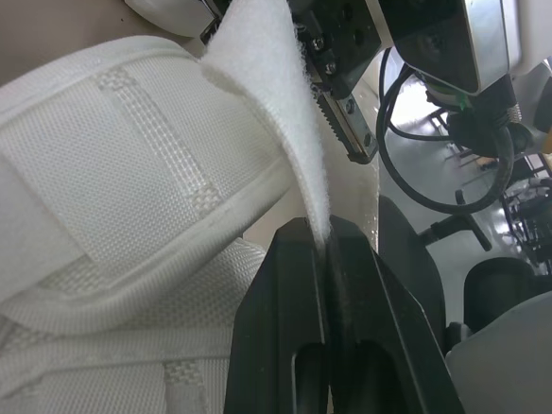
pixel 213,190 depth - 8 cm.
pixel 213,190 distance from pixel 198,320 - 3 cm.
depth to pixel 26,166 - 8 cm.
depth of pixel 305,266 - 7 cm.
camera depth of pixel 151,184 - 8 cm.
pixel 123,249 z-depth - 8 cm.
